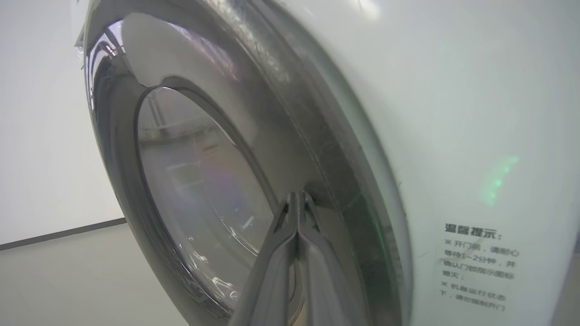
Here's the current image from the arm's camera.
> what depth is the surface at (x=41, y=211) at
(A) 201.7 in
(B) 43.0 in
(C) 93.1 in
B
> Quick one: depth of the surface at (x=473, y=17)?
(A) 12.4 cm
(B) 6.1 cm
B
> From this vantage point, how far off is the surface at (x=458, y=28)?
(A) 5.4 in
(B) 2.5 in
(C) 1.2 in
B
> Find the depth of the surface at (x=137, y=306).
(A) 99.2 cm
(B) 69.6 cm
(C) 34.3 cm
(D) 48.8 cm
B
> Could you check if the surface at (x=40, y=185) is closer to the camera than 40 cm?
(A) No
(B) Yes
A
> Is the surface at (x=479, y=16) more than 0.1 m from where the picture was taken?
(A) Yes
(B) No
B
